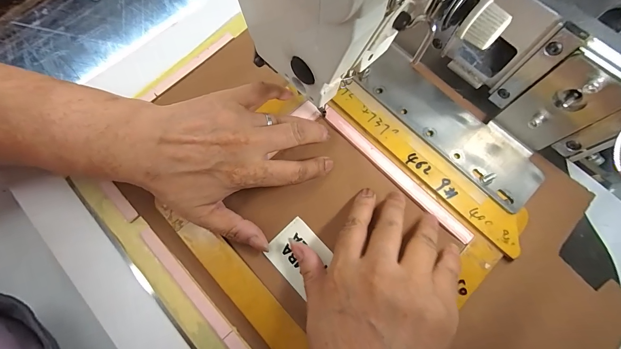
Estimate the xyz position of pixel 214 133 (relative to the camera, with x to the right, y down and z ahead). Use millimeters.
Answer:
(-67, -29, 205)

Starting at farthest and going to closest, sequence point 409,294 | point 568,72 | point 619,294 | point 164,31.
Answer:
1. point 164,31
2. point 619,294
3. point 568,72
4. point 409,294

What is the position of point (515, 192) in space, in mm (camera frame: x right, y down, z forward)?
(170, 15, 242)

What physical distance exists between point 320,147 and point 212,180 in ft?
0.337

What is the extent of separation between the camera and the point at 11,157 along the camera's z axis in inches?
8.37

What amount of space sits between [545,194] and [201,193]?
0.289m

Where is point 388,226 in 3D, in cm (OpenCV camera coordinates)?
(5.6, 3.7, 21.0)

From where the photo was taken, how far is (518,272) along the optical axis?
0.779 ft

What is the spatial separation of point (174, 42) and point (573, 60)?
0.358 meters

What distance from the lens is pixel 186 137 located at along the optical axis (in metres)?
0.205

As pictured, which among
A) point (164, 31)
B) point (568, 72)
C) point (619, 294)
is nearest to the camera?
point (568, 72)

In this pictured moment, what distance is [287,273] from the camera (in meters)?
0.236

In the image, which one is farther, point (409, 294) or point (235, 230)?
point (235, 230)

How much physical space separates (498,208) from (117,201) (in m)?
0.321

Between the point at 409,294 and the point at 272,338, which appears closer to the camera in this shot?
the point at 409,294

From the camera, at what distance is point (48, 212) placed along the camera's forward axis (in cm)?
26.3

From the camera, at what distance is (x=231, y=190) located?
0.728 ft

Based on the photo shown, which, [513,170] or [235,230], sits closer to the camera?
[235,230]

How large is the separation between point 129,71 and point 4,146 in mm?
148

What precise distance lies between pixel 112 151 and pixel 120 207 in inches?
2.88

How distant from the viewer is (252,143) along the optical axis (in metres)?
0.210

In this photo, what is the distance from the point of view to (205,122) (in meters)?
0.207

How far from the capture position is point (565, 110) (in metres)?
0.208
